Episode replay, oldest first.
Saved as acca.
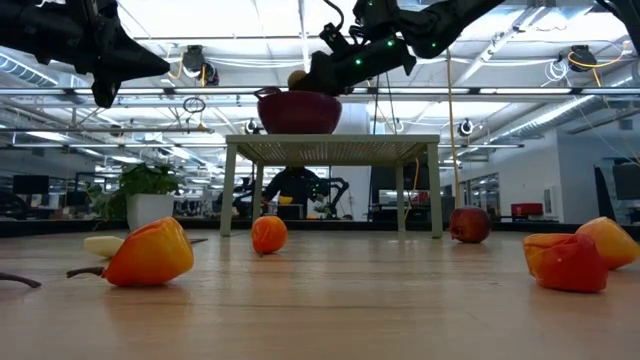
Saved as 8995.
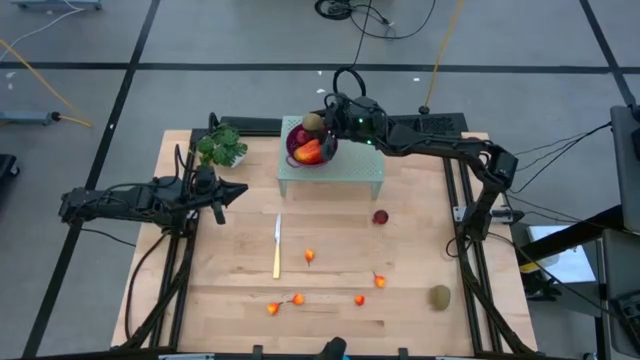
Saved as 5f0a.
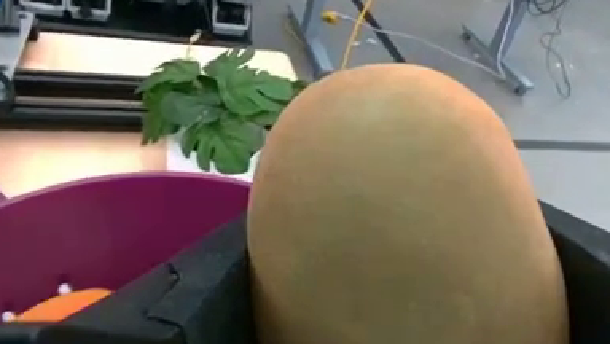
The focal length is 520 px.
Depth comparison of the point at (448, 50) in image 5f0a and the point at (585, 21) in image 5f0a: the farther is the point at (585, 21) in image 5f0a.
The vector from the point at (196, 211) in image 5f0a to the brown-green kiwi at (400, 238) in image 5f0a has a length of 10.9 centimeters.
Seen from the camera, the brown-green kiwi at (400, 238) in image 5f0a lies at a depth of 7.3 centimeters.
